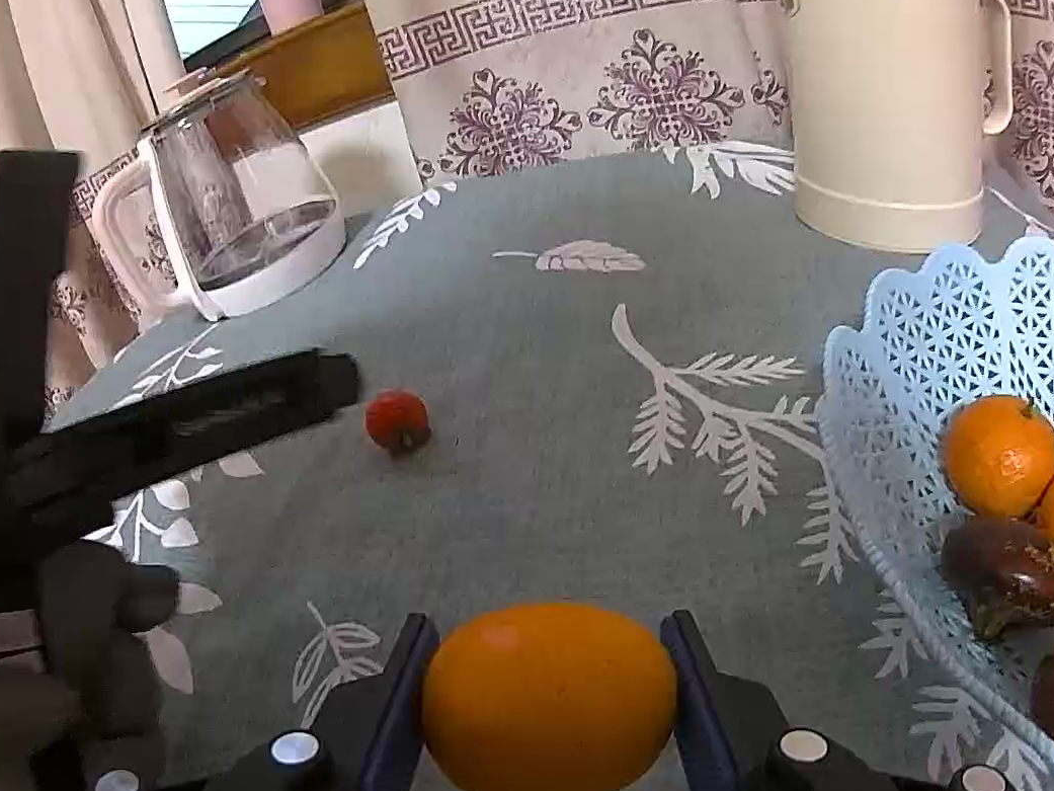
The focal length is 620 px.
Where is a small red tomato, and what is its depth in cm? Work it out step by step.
Location: (396, 421)
Edges: (386, 390), (408, 455)
Size in pixels = √((408 − 386)² + (455 − 390)²) = 69 px
Real size ≈ 2.9 cm
Distance from the camera = focal length × real size / size in pixels = 620 × 2.9 / 69 = 26.1 cm
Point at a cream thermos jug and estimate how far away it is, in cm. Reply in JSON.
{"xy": [885, 45], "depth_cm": 22.8}
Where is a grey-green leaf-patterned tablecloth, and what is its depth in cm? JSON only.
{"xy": [556, 429], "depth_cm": 24.7}
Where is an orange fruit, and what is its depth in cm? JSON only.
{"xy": [551, 705], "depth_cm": 9.0}
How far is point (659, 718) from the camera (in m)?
0.094
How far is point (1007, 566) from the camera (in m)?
0.119
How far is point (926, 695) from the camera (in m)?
0.132
